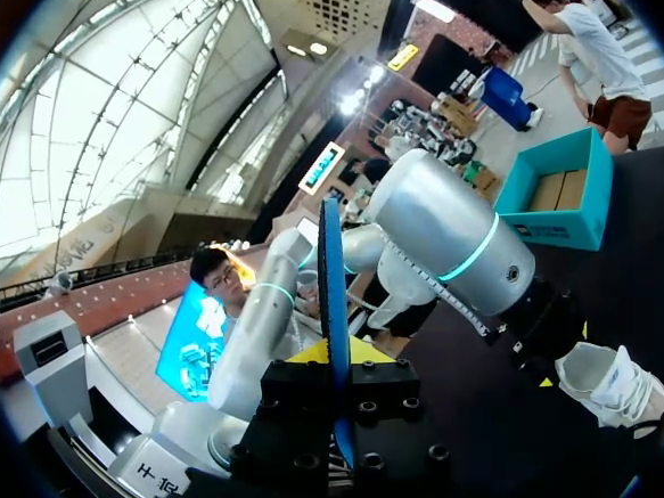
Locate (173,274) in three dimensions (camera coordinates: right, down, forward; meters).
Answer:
(-2.790, 0.435, 3.545)

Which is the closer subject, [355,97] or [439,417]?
[439,417]

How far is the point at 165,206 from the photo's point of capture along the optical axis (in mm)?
4533

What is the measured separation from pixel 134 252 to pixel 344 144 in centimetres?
649.3

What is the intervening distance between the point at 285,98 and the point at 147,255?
565.4cm

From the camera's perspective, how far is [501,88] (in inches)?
71.54

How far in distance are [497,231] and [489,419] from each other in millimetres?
473

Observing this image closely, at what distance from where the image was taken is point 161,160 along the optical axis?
3.912 m

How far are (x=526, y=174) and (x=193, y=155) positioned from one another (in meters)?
6.062

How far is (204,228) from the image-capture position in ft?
20.062

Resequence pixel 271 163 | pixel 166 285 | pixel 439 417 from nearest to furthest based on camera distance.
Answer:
pixel 439 417 → pixel 166 285 → pixel 271 163

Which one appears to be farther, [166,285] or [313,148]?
[313,148]

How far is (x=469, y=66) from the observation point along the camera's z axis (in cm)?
403.0

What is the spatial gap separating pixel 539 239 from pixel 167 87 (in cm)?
516.9

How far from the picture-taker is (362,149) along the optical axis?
6834 mm

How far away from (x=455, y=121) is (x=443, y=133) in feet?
3.122

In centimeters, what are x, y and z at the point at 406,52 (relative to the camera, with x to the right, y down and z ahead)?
(181.5, -499.6, 436.6)

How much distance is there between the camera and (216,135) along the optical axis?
5028 mm

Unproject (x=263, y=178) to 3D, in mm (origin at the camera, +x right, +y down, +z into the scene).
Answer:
(-2150, -2205, 7084)

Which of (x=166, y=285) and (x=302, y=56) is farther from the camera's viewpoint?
(x=302, y=56)

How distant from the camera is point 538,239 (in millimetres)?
500

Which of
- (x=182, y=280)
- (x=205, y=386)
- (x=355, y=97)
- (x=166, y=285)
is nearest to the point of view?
(x=205, y=386)

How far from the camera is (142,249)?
425.7 cm
